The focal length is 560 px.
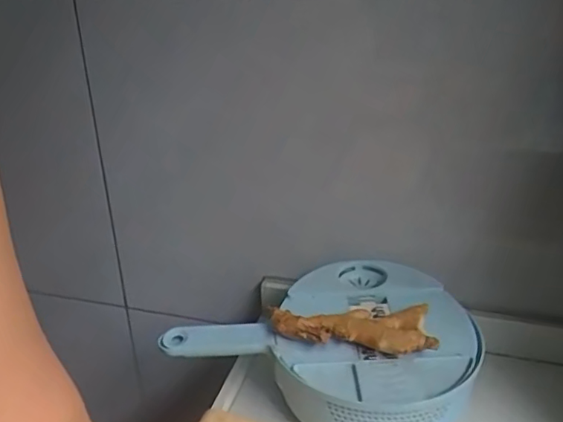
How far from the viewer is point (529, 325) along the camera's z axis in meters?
0.593

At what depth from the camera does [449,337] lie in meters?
0.514

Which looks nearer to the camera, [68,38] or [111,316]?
[68,38]

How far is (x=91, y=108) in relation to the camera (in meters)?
0.640

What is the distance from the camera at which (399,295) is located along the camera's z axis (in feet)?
1.873

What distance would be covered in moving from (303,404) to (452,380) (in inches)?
5.07

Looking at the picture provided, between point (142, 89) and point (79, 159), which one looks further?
point (79, 159)

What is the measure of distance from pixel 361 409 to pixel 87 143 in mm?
436

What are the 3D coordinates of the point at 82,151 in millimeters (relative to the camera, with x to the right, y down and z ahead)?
(-240, -72, 673)

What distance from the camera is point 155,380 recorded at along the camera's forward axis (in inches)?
30.90

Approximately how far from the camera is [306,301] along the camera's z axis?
1.857 feet

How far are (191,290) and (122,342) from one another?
0.495 ft

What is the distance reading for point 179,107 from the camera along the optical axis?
1.906ft

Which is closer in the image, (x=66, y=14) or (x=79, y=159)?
(x=66, y=14)

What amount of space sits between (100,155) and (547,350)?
54.9 centimetres

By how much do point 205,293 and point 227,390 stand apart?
178mm

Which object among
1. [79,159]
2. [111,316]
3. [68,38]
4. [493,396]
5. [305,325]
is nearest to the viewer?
[305,325]

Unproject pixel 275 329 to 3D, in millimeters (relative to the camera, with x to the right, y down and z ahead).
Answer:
(-6, 111, 520)

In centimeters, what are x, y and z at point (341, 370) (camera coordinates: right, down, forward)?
(5.2, 13.9, 48.4)

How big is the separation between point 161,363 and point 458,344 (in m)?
0.435

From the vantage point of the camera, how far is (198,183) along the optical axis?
0.628 metres

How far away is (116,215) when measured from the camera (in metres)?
0.697

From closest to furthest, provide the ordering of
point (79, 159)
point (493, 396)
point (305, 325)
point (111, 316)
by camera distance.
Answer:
point (305, 325)
point (493, 396)
point (79, 159)
point (111, 316)
